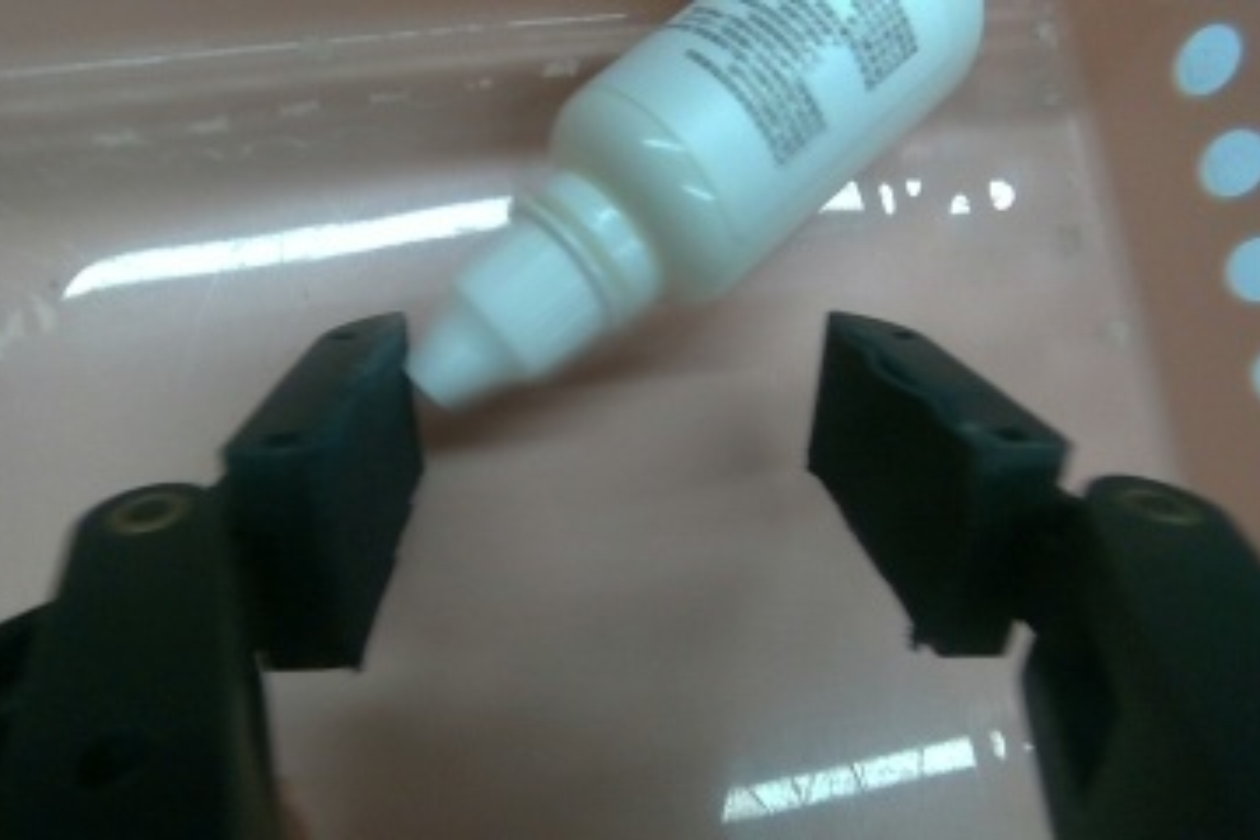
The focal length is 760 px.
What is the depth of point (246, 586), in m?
0.069
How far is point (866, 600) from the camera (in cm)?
11.2
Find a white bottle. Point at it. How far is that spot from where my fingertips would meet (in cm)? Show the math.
Where the fingertips would meet: at (611, 387), depth ≈ 10.8 cm
White bottle: at (712, 159), depth ≈ 8.4 cm
Ahead = object depth - fingertip depth = 8.4 - 10.8 = -2.4 cm
Right of the fingertips ≈ 1.0 cm
Down from the fingertips ≈ -2.4 cm
Straight-line distance = √(ahead² + right² + down²) = √((-2.4)² + 1.0² + (-2.4)²) = 3.5 cm
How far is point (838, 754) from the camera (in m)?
0.109
